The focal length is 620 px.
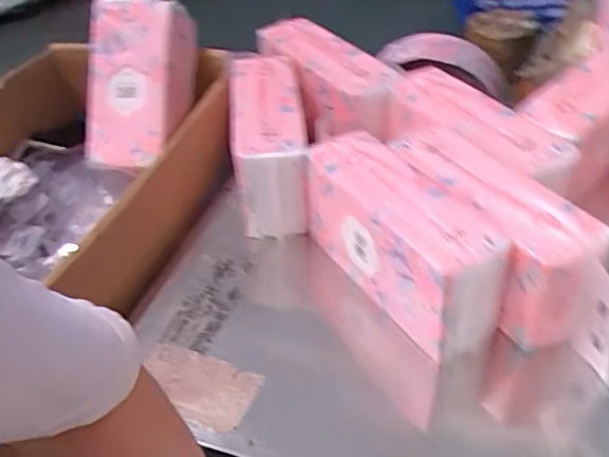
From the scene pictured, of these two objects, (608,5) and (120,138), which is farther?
(608,5)

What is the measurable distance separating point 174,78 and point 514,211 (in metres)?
0.545

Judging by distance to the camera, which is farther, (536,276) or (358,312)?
(358,312)

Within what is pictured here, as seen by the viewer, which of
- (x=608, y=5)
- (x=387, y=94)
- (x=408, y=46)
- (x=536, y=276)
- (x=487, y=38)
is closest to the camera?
(x=536, y=276)

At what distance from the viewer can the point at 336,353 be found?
0.751 m

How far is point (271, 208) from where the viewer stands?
2.449 ft

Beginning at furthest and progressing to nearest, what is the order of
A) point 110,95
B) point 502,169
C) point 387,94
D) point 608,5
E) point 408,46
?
point 408,46
point 608,5
point 110,95
point 387,94
point 502,169

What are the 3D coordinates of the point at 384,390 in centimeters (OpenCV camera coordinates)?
(9.1, 18.5, 70.1)

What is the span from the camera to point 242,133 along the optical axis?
74.0 cm

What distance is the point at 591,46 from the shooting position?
3.167 ft

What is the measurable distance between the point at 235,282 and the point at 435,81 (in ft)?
1.202

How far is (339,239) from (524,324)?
0.220m

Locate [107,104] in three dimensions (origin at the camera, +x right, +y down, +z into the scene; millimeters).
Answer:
(-286, -180, 891)

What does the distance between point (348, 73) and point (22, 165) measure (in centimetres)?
49.5

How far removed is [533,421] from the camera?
27.46 inches

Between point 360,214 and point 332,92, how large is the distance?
249 mm

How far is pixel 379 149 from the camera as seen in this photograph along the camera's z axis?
0.699 metres

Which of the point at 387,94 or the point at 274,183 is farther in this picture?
the point at 387,94

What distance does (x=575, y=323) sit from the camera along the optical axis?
1.979 feet

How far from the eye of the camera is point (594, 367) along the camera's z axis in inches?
25.76

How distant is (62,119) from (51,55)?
12.1cm

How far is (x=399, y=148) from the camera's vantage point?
715mm

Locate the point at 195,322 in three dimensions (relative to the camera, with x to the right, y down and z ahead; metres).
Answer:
(-0.120, 0.103, 0.676)
